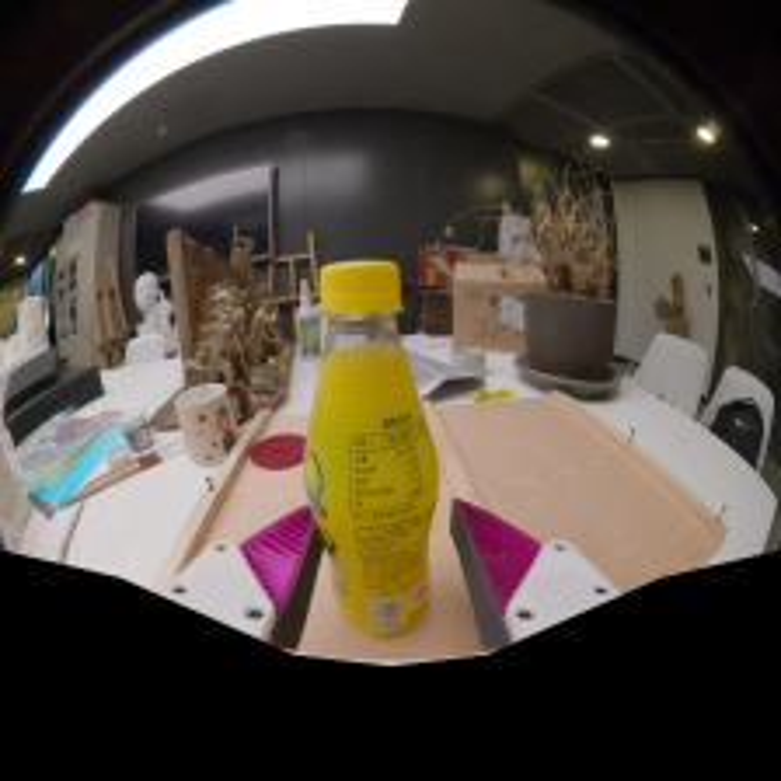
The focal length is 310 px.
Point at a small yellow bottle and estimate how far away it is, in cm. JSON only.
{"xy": [371, 468], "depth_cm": 11.3}
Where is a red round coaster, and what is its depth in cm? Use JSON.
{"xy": [284, 451], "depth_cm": 39.9}
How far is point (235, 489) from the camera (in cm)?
31.6
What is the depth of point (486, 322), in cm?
88.0
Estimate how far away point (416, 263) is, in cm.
243.2
